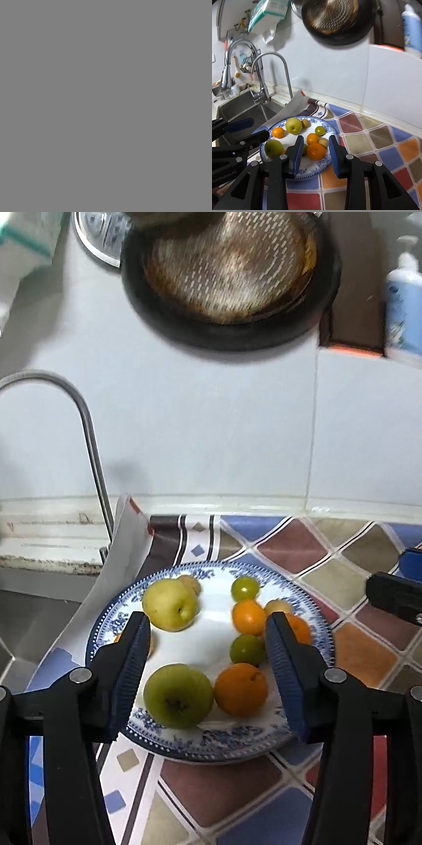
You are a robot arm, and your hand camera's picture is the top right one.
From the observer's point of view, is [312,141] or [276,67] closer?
[312,141]

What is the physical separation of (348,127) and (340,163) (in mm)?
236

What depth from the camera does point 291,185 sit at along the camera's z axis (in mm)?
150

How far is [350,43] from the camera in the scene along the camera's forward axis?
21.5 cm

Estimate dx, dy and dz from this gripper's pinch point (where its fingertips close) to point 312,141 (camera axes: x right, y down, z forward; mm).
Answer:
(-12, 44, 103)

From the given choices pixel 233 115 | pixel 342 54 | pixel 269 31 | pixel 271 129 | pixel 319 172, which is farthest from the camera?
pixel 233 115

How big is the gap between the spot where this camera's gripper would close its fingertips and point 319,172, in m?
0.102

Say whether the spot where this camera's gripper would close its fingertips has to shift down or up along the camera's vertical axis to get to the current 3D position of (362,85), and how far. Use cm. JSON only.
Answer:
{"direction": "up", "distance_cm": 10.1}

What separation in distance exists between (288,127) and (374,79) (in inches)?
10.66

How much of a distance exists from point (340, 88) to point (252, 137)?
0.277m

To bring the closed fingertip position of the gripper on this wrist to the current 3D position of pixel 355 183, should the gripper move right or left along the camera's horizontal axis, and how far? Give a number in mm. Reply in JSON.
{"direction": "right", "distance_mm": 25}

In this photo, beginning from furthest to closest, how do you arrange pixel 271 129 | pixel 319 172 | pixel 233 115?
pixel 233 115, pixel 271 129, pixel 319 172

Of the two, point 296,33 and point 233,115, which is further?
point 233,115

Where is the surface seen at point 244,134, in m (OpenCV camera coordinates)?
(-0.289, 0.115, 0.310)

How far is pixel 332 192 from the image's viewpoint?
5.33 inches

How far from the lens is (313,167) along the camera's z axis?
0.183 meters

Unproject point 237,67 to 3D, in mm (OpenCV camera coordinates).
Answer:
(-774, -387, 695)

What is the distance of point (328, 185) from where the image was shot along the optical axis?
151 mm

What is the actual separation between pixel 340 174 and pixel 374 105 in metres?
0.254

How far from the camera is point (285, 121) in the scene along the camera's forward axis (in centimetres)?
32.1

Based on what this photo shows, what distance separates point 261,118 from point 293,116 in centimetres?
17.9

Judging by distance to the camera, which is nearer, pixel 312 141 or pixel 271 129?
pixel 312 141

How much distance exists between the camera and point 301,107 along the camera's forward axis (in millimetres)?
371

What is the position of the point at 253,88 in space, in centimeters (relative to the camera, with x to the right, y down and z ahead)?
(-57.3, -15.6, 76.8)

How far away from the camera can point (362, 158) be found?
0.645 feet

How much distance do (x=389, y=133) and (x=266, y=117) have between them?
18.42 inches

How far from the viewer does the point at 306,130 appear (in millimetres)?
292
